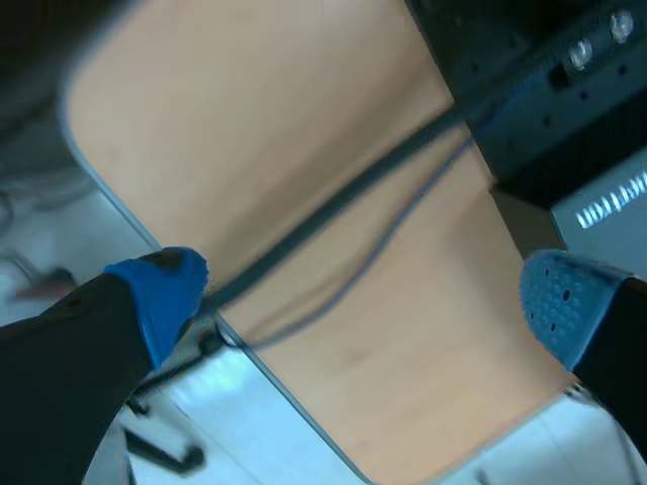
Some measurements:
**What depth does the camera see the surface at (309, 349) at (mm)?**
I'd say 330 millimetres.

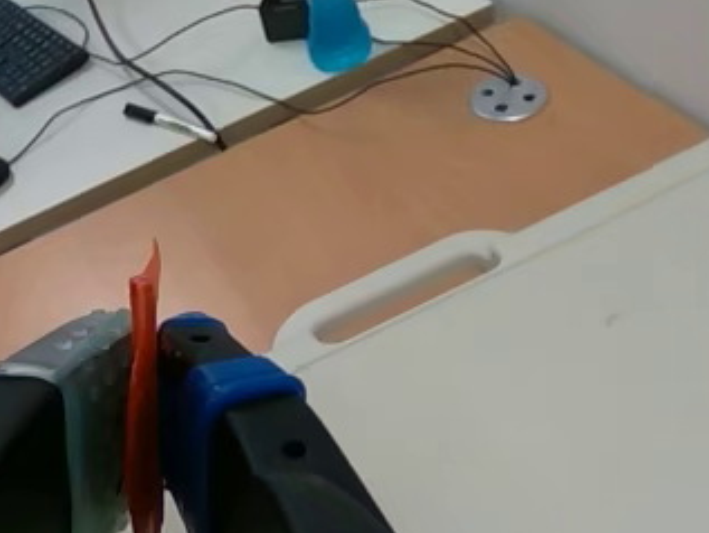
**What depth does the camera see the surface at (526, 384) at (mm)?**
I'd say 404 millimetres.

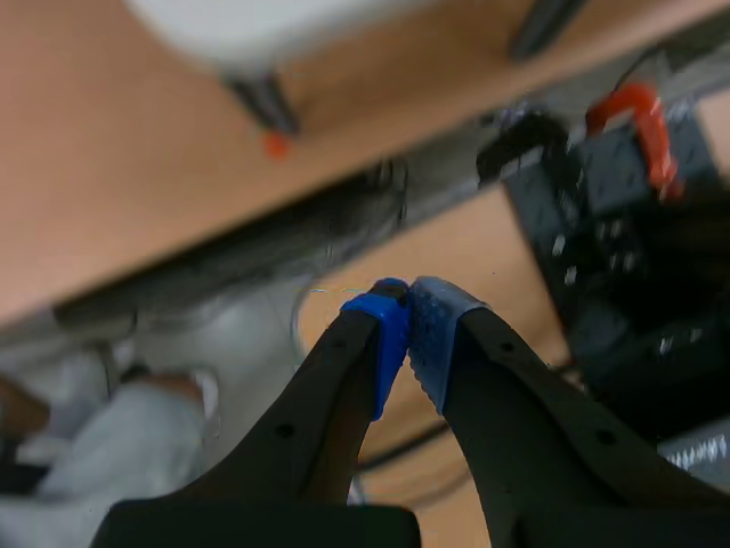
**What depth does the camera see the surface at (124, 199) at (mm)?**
I'd say 424 millimetres.

